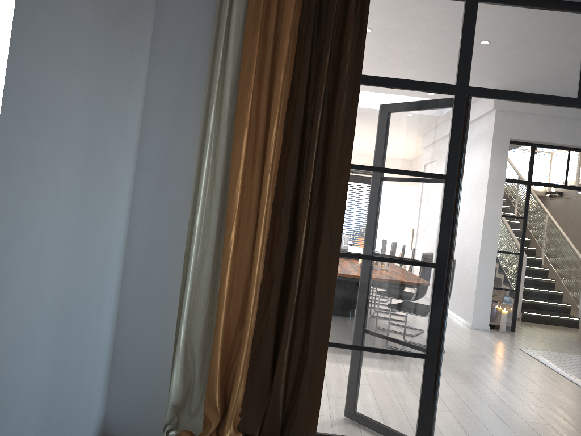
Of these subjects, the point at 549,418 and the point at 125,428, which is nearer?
the point at 125,428

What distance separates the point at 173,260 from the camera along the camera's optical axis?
2.72 metres

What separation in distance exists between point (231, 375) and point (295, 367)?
1.13 ft

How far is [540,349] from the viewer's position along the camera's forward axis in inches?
239

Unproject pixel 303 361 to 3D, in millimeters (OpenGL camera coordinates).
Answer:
(64, -782, -2515)

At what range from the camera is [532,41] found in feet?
9.54

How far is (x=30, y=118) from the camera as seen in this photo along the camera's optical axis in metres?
1.67

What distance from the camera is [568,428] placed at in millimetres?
3620

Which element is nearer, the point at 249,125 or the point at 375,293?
the point at 249,125

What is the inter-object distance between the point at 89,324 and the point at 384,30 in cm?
224

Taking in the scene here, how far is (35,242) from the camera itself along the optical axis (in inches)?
70.7

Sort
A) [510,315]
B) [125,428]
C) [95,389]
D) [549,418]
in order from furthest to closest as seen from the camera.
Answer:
[510,315] → [549,418] → [125,428] → [95,389]

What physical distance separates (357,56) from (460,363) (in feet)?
12.1

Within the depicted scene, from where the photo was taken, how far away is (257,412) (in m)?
2.56

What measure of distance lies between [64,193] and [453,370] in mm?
4048

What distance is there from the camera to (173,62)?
2.74m

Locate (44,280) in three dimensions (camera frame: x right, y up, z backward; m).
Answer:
(-0.93, -0.29, -1.89)

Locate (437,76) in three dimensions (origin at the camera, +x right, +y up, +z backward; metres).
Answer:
(0.85, 0.74, -2.92)

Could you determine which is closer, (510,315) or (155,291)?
(155,291)

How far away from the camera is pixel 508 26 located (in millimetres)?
2913

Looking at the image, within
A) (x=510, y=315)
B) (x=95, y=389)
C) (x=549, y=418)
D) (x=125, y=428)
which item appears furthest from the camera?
(x=510, y=315)

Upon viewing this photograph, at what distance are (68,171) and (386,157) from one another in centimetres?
172

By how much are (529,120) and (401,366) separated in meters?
5.38
